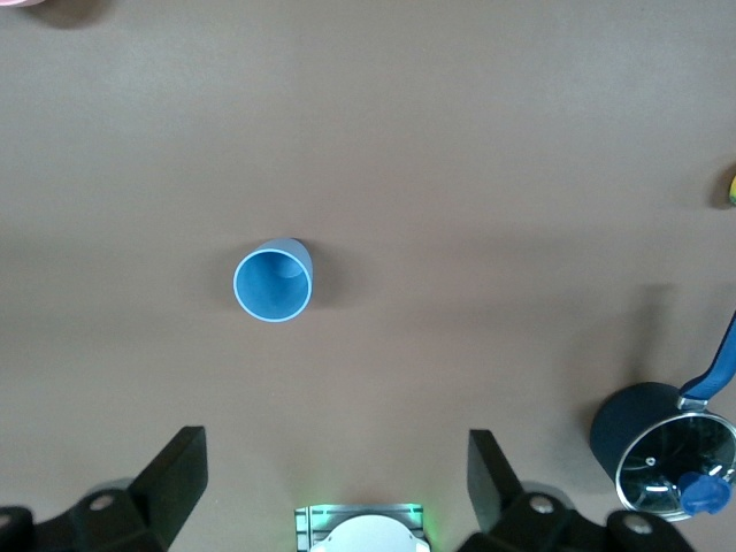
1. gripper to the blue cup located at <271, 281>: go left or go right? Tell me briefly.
Hmm, left.
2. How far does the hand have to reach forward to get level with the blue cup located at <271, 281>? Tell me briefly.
37.7 cm in the pointing direction.
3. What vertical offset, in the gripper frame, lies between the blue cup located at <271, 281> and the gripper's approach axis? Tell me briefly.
1.2 cm up relative to the gripper axis.
